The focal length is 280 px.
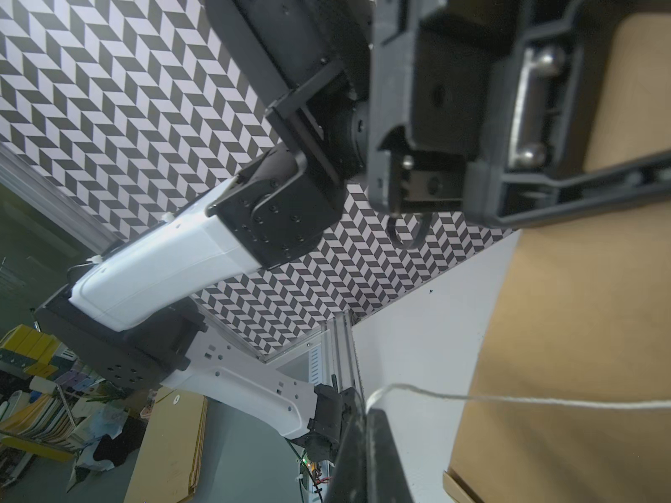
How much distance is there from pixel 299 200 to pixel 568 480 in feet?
0.585

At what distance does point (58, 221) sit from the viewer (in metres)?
0.493

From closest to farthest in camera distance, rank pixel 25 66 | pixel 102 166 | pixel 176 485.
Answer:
pixel 25 66 → pixel 102 166 → pixel 176 485

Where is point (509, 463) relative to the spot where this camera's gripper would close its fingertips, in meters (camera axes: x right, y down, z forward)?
(0.081, 0.048, 0.045)

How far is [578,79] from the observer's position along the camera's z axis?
0.222 ft

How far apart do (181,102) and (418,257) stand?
53.4 centimetres

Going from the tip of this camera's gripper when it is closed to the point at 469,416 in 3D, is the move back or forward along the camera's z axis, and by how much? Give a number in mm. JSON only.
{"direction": "forward", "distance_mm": 58}

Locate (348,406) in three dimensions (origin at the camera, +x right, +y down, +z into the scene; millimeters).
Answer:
(25, 270, 512)

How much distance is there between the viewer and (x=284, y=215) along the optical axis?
0.174 metres

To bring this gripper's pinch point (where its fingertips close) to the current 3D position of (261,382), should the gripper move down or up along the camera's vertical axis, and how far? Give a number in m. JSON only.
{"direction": "down", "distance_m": 0.105}

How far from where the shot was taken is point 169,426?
2.355 feet

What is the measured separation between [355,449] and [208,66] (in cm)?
52.6

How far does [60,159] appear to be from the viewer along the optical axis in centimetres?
48.3

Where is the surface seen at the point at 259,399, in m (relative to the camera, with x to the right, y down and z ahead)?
(-0.096, 0.176, 0.355)

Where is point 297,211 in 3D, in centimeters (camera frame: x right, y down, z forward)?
(-2.2, -2.2, 17.2)

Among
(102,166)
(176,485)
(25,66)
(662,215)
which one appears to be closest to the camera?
(662,215)

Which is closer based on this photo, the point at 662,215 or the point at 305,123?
the point at 662,215

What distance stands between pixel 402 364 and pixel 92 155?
646mm

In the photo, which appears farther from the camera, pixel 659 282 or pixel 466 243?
pixel 466 243

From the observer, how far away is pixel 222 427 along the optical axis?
0.665 metres

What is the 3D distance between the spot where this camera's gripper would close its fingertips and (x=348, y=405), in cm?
47.3

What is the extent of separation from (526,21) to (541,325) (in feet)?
0.289

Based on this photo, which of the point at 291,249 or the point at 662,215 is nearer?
the point at 662,215

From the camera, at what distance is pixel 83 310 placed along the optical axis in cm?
25.0

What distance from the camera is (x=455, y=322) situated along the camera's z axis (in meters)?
0.545

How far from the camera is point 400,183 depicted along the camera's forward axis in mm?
91

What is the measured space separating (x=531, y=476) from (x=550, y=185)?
0.444 feet
